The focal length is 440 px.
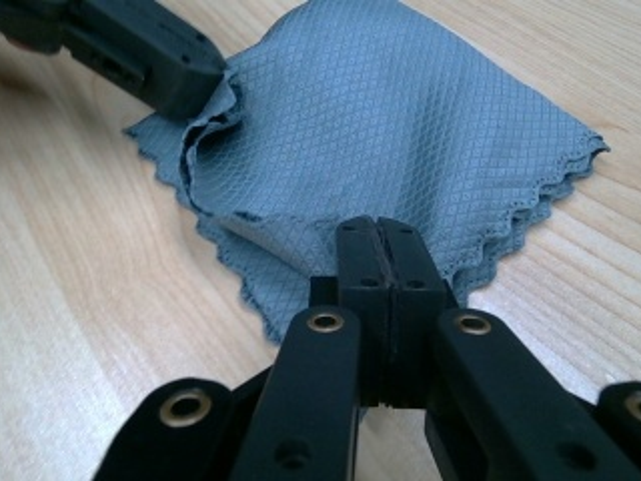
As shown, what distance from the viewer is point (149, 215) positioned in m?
0.140

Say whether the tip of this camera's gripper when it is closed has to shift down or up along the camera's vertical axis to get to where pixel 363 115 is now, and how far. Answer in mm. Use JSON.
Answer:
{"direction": "up", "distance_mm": 44}

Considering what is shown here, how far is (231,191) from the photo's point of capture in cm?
12.7

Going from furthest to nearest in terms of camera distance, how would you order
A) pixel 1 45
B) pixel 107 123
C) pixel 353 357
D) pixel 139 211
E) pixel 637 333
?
1. pixel 1 45
2. pixel 107 123
3. pixel 139 211
4. pixel 637 333
5. pixel 353 357

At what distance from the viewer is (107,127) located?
162 millimetres

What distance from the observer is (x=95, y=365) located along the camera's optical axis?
115mm

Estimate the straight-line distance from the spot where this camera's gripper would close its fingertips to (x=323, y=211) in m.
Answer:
0.020

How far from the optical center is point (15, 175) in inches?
5.99

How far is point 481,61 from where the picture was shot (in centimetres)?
14.3

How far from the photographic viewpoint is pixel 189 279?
12.7 centimetres

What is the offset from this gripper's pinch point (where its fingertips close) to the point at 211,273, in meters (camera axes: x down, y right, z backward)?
(0.003, -0.044, -0.011)

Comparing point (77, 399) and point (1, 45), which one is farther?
point (1, 45)

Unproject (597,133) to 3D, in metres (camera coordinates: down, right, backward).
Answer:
(-0.036, 0.094, -0.142)

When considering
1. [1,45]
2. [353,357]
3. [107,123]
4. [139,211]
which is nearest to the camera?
[353,357]

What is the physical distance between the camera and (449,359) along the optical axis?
2.57 inches

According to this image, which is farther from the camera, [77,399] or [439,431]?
[77,399]

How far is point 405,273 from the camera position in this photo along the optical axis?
8.0cm

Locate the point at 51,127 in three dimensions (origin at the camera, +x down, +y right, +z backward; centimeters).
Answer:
(-4.2, -9.9, -16.4)

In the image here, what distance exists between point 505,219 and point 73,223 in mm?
129

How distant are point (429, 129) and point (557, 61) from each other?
85 millimetres

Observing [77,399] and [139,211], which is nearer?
[77,399]

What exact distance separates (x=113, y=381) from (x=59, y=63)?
5.64 inches

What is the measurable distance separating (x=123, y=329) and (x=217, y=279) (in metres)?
0.028

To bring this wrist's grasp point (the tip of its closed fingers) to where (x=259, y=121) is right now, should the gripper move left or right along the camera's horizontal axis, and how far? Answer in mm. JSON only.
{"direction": "left", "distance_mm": 33}

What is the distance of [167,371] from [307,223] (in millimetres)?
52

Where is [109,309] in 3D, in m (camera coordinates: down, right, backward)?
(0.019, -0.059, -0.123)
